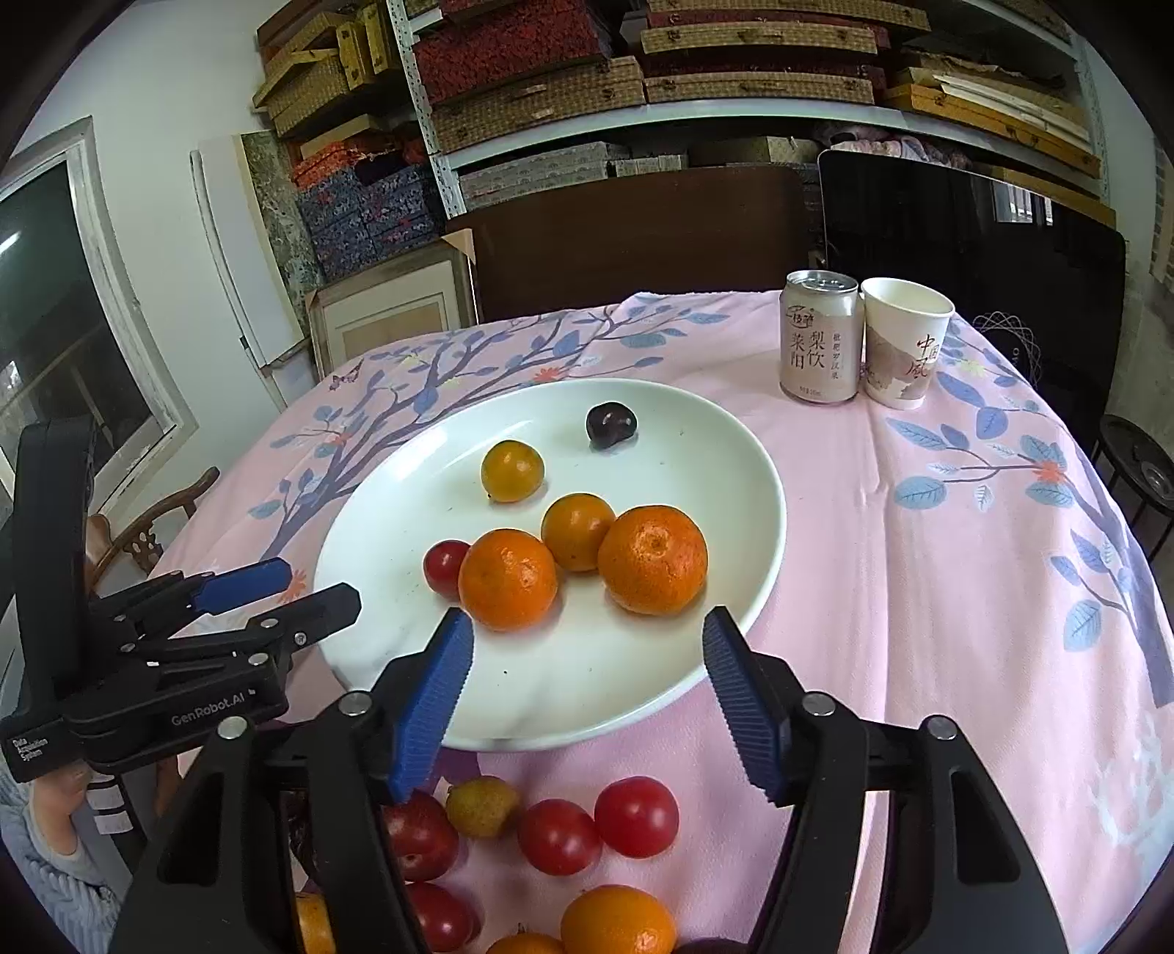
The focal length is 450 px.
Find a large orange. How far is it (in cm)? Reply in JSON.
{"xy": [654, 558], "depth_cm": 17.8}
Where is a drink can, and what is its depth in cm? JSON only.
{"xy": [821, 316], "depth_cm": 25.7}
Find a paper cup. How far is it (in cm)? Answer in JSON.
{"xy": [907, 316], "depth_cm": 22.3}
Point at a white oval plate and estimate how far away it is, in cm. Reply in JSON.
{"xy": [593, 671], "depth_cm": 18.4}
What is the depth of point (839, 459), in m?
0.255
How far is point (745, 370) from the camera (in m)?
0.354
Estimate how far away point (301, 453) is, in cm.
42.5
